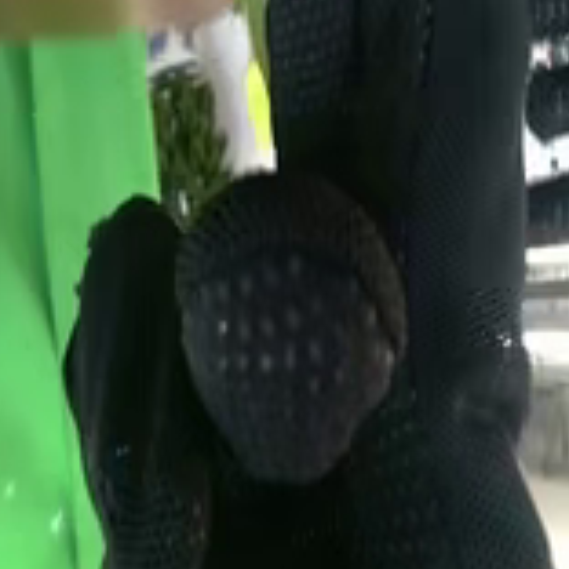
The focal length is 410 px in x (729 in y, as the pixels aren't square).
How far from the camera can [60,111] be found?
0.964m

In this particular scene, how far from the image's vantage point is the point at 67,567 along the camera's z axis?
98.8 cm

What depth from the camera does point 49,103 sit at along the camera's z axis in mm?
945

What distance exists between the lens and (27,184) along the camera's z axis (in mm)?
941

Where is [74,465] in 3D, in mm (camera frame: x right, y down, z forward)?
(-511, 248, 1013)

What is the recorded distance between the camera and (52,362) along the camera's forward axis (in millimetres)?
975

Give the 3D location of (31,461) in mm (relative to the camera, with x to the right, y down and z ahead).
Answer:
(-572, 225, 939)

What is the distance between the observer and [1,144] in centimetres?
90.5

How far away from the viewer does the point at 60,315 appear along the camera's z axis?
3.104ft

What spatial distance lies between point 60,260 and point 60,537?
0.368 m

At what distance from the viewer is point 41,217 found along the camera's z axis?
962 mm

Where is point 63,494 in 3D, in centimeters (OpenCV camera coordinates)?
(-52.4, 28.1, 98.8)

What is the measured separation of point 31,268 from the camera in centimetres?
94.3

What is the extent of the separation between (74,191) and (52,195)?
1.95 inches
